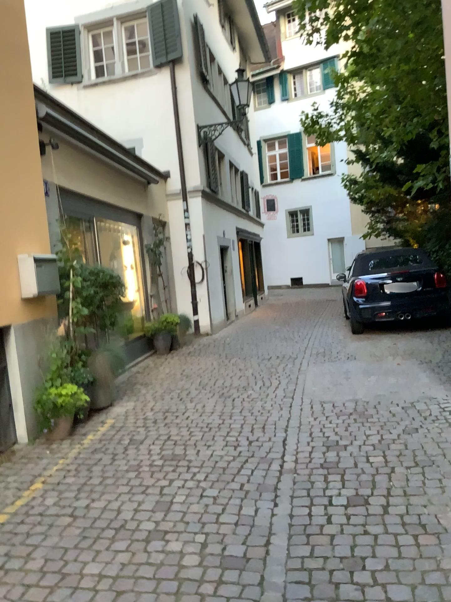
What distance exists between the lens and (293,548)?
2.38 m

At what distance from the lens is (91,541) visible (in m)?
2.58

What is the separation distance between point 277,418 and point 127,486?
1.63m

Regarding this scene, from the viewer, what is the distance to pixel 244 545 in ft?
7.96

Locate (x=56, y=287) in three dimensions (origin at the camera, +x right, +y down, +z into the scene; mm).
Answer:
(-1533, -68, 4582)

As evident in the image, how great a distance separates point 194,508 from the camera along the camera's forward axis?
2.84 m

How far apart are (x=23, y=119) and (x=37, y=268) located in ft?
4.24

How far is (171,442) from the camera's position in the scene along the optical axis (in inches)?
157

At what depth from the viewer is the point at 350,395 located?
16.0 feet

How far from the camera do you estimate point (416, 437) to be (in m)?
3.59

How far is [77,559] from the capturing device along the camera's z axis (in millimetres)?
2418

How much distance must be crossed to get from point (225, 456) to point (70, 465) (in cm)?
112

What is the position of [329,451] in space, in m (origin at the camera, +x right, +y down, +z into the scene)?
(0.73, 1.10, 3.52)

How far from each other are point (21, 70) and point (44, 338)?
2.35 meters

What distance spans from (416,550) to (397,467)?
89 cm

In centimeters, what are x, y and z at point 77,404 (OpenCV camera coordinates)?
(-126, 94, 432)

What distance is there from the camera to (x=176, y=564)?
2314 millimetres
